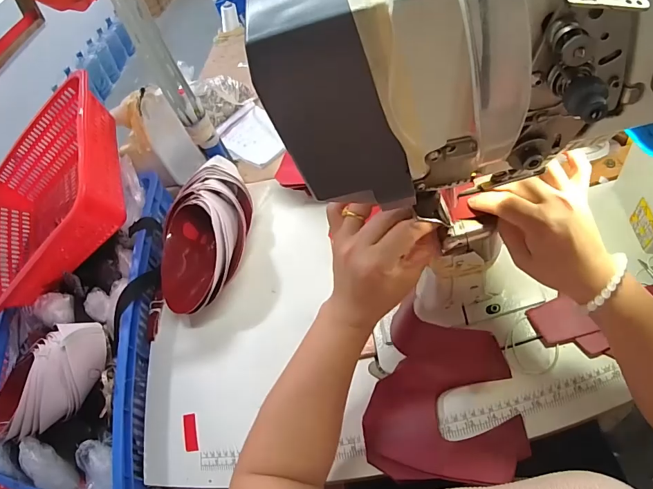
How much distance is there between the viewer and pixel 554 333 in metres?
0.431

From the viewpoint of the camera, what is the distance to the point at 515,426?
382mm

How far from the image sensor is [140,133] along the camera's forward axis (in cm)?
71.1

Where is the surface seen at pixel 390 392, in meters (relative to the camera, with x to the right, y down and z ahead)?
(0.066, 0.165, 0.446)

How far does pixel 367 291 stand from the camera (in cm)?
34.0

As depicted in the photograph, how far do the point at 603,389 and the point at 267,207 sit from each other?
1.825 ft

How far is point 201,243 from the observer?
2.248 feet

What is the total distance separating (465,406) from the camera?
42.7cm

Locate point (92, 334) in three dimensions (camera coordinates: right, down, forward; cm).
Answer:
(-33.1, 13.1, 52.4)

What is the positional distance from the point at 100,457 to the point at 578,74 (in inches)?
25.37

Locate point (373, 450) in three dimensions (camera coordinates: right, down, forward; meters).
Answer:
(0.044, 0.226, 0.425)

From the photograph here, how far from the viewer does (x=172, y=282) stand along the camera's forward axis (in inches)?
24.91

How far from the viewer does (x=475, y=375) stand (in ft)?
1.378

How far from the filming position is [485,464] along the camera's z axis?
1.203 feet

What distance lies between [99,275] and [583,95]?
74.0 centimetres

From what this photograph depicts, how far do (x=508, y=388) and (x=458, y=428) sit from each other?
0.235 ft
